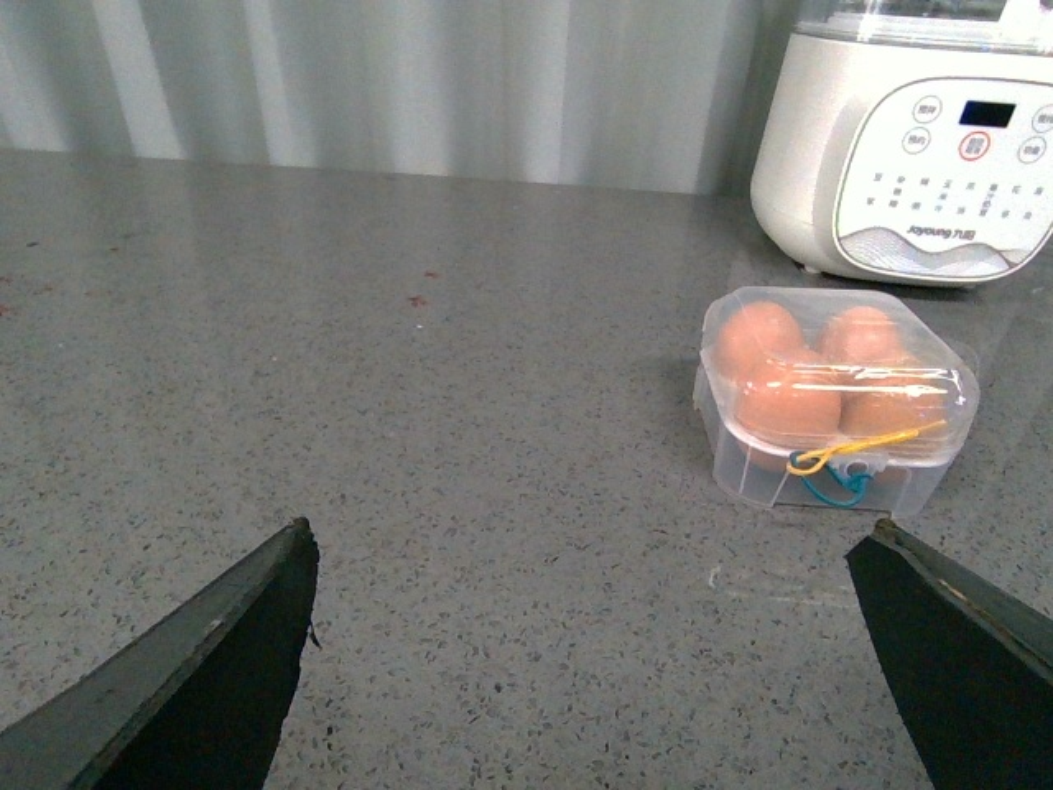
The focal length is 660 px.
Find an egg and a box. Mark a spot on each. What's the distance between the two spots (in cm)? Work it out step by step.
Egg: at (762, 329), depth ~ 28.5 cm
Box: at (834, 402), depth ~ 26.2 cm
Gap across the image ~ 3.8 cm
Depth gap = 28.5 - 26.2 = 2.3 cm
Total distance = sqrt(gap across the image**2 + depth gap**2) = sqrt(3.8**2 + 2.3**2) = 4.4 cm
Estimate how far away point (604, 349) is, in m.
0.397
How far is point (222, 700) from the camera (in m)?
0.074
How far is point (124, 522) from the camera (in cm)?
25.5
